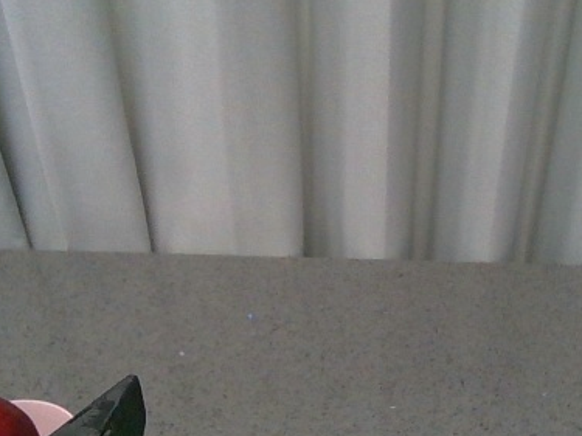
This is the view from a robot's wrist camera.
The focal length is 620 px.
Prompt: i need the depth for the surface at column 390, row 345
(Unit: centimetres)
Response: About 55.3 centimetres from the camera.

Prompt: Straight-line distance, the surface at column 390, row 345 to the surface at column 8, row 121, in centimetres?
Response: Best guess: 45.9 centimetres.

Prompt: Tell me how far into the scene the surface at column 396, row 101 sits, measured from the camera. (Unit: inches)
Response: Approximately 24.0 inches.

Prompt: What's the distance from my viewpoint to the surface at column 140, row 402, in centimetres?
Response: Depth: 10.0 centimetres.

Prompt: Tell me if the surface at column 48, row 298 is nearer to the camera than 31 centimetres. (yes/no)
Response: No.

